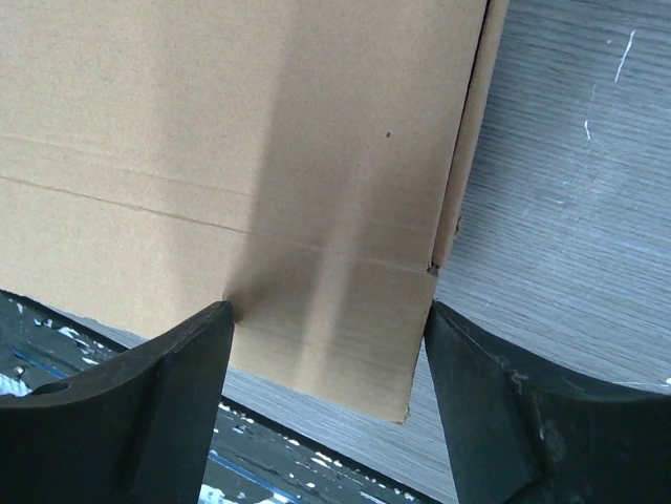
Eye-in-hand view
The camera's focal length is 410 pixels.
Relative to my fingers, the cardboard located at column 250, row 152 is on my left.
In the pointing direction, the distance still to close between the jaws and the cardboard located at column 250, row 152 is 27 millimeters.
